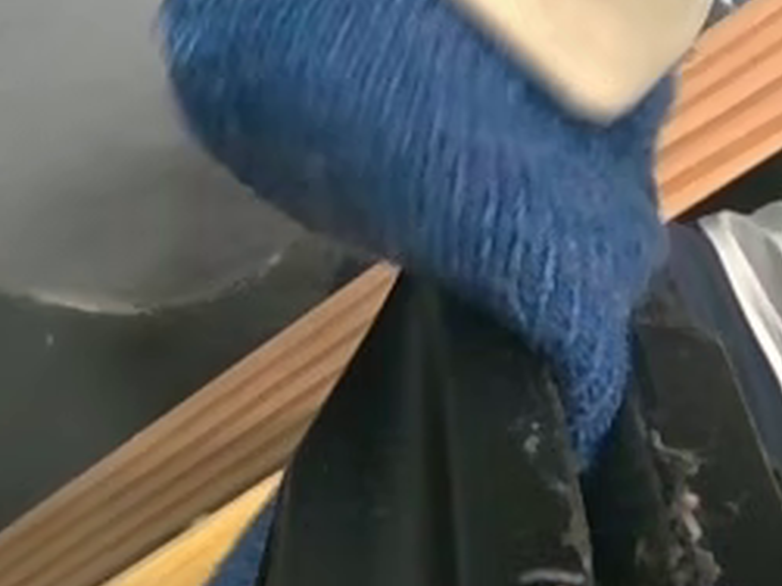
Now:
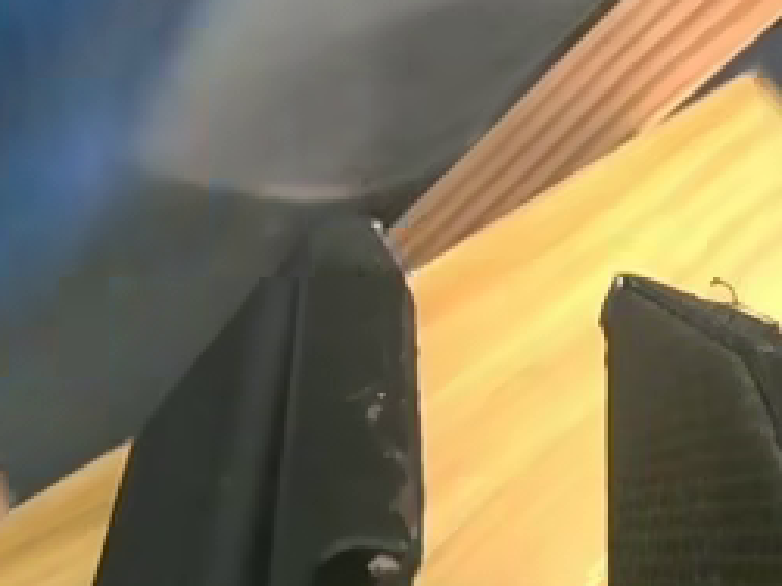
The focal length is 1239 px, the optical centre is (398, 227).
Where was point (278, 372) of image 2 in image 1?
on the gripper
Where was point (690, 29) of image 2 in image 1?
hidden
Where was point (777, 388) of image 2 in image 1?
on the gripper
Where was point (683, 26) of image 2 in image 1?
hidden
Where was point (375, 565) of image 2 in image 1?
on the gripper
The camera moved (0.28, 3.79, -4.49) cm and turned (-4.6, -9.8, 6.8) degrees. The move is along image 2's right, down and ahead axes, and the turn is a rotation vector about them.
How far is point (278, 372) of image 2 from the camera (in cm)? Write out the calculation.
Match in image 1: it moves with the camera, so can't triangulate
Depth ≈ 7.6 cm
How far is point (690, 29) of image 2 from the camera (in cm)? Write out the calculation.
Match in image 1: hidden, so can't triangulate
Depth ≈ 53.3 cm
